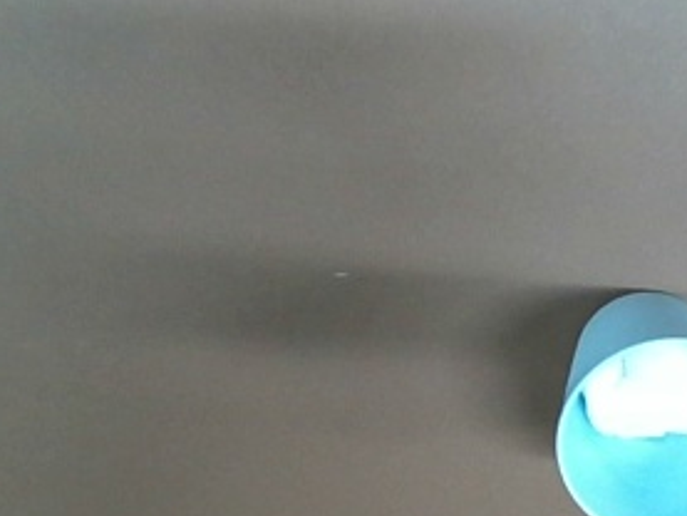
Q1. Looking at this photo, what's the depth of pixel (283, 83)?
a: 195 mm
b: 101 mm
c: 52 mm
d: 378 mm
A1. d: 378 mm

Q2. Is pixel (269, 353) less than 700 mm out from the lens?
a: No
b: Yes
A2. b: Yes

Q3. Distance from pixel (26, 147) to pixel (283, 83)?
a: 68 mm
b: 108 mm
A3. b: 108 mm

